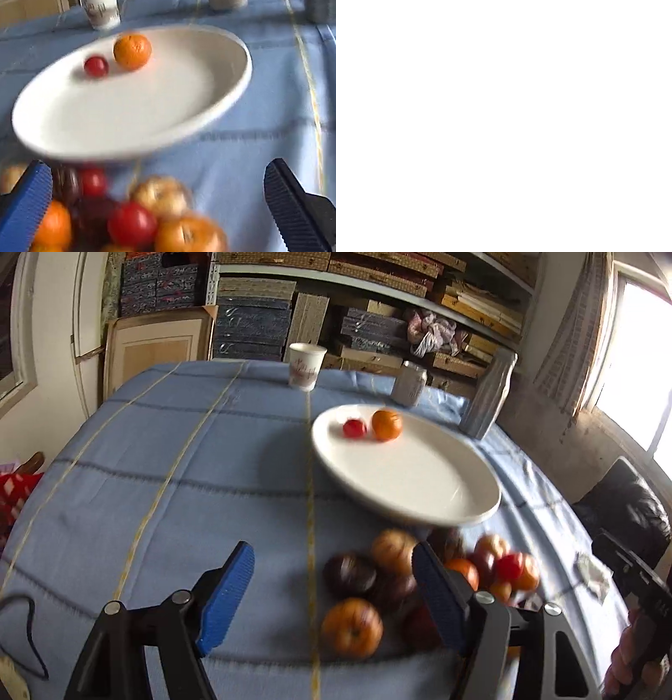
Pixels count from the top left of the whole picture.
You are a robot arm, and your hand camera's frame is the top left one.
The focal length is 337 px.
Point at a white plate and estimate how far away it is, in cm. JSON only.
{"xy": [136, 108], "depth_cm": 34.9}
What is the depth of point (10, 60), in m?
0.582
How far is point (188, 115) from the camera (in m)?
0.314
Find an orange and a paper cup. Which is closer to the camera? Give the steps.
Orange: pixel (131, 51), depth ≈ 40.4 cm
Paper cup: pixel (101, 2), depth ≈ 57.4 cm
Compare the depths: 40.4 < 57.4
Closer: orange
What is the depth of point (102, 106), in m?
0.368
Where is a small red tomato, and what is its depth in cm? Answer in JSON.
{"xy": [96, 66], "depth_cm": 41.5}
